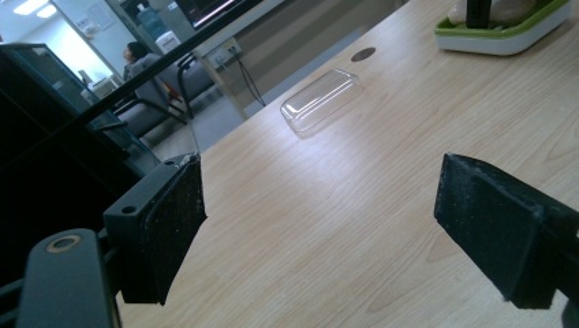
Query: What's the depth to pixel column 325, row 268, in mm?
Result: About 273 millimeters.
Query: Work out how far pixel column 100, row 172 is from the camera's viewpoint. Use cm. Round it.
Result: Looks like 115 centimeters.
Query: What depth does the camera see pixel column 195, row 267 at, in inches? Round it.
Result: It's about 15 inches away.
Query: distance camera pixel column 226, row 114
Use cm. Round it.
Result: 272 centimeters.
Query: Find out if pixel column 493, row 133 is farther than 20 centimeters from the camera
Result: yes
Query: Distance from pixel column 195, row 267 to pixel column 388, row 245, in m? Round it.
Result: Estimated: 0.24 meters.
